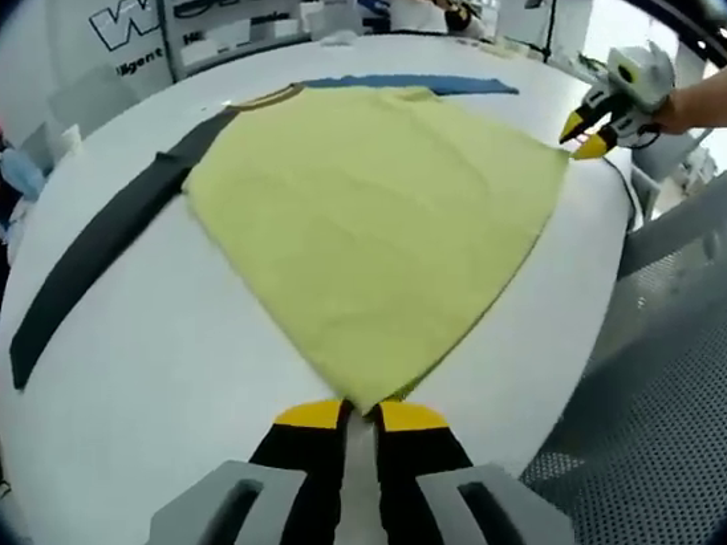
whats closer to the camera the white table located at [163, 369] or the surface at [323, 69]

the white table located at [163, 369]

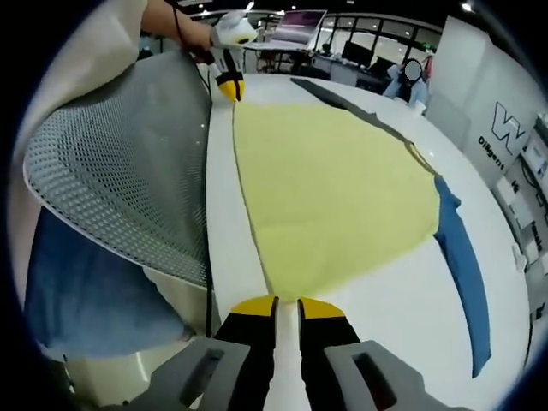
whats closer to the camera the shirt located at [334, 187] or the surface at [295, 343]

the surface at [295, 343]

